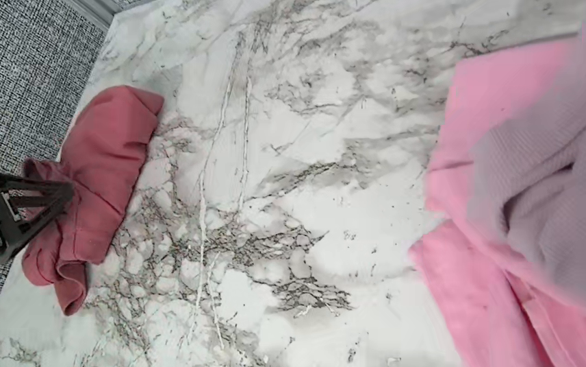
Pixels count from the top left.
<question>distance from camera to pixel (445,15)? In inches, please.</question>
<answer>14 inches</answer>
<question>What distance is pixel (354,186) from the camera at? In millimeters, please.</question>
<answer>339 millimeters</answer>
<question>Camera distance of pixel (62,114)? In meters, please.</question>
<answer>0.75 meters</answer>
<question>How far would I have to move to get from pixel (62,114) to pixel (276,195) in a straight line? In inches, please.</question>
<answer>21 inches</answer>
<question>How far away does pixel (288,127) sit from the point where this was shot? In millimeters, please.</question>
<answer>404 millimeters</answer>
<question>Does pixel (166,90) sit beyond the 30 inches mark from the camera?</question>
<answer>no</answer>
